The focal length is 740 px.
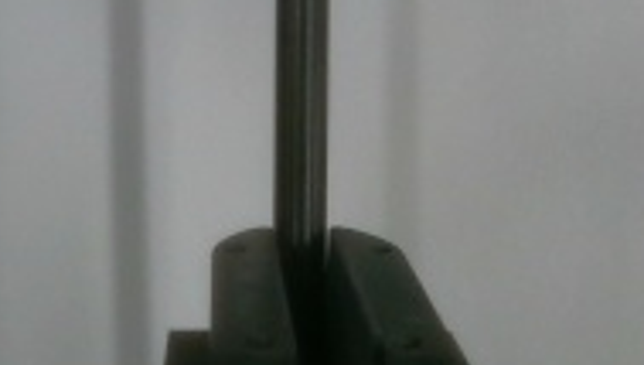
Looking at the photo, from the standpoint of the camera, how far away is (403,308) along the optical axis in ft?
0.266

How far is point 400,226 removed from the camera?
0.186 m

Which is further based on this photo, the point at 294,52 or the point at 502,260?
the point at 502,260

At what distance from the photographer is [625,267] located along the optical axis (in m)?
0.203

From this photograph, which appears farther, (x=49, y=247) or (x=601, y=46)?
(x=601, y=46)

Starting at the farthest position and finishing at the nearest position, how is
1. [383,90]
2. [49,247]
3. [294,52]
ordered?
[383,90] → [49,247] → [294,52]

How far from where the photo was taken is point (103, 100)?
0.553 ft

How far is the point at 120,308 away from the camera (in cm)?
16.6

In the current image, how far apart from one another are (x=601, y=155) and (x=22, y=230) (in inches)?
5.78

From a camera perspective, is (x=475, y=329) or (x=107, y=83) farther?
(x=475, y=329)

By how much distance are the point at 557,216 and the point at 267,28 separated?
0.088 m

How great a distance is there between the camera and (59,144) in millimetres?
165

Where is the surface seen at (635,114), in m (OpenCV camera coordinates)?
(0.081, -0.017, 0.207)

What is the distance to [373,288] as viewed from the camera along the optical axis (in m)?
0.083

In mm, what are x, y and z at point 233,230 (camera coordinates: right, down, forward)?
(-21, 11, 175)

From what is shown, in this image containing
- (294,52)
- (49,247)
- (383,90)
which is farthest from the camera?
(383,90)

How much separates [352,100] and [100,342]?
3.30 inches

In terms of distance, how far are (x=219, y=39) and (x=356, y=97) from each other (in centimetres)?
3.6

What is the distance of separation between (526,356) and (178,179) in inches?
3.90

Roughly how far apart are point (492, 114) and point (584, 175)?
0.030 m

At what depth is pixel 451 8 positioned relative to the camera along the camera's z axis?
194mm

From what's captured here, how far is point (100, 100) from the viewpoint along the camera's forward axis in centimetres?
16.8

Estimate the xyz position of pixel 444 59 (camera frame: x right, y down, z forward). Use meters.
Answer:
(0.030, -0.030, 0.193)
